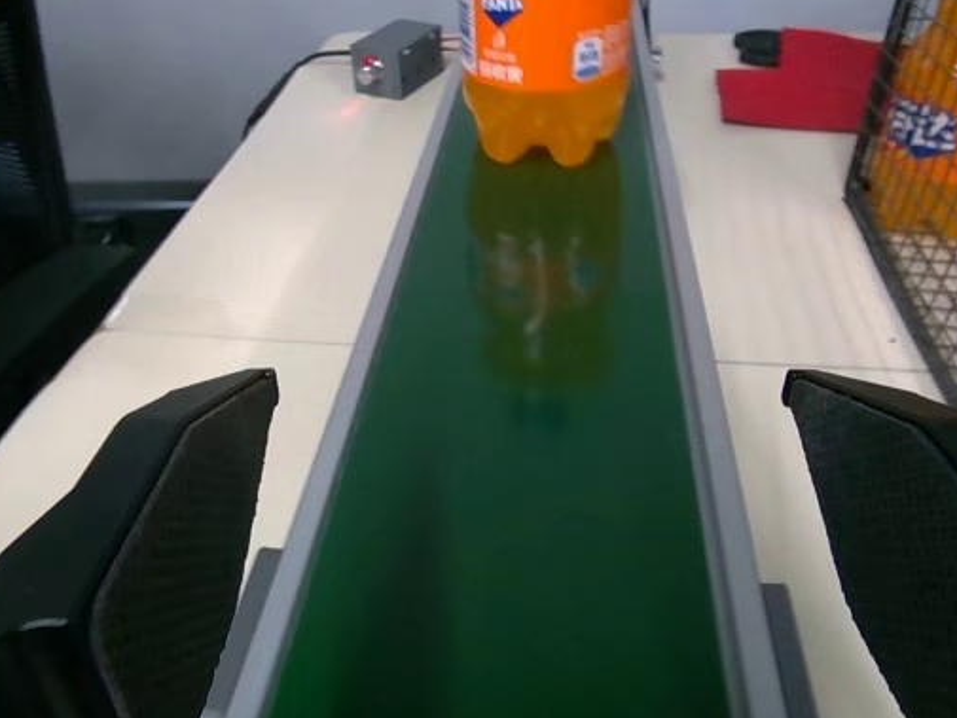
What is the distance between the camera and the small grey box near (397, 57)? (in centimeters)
52.6cm
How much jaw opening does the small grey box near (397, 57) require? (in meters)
0.069m
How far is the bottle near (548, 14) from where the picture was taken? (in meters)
0.258m
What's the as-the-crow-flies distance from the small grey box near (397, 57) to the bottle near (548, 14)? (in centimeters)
29.0cm
